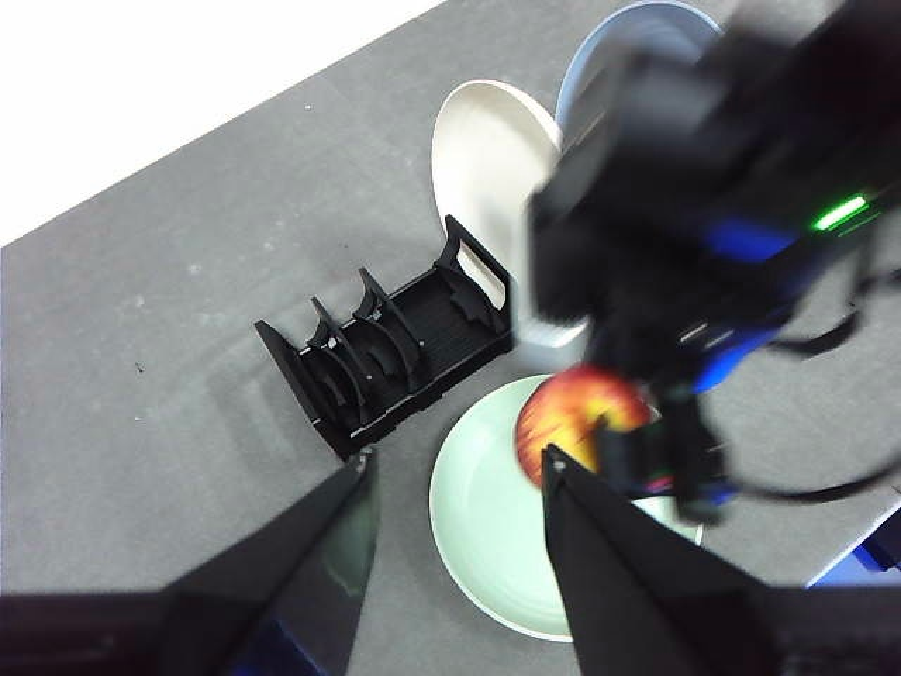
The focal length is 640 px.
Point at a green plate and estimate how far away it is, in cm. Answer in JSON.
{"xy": [486, 513], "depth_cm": 50.2}
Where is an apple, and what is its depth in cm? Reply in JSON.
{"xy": [583, 397], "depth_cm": 29.3}
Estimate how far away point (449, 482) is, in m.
0.505
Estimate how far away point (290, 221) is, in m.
0.711
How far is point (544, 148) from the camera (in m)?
0.477
